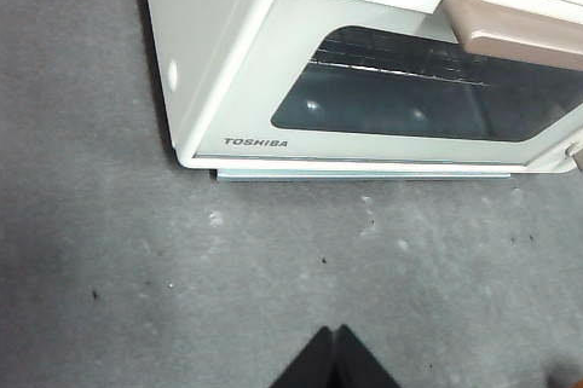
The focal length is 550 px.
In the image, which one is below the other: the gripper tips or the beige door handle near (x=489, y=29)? the gripper tips
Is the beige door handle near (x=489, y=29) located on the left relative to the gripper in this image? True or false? false
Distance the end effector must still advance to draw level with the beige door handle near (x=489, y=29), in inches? 5.8 in
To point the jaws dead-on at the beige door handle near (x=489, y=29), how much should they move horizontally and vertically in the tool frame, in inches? right by 2.6 in / up by 2.4 in
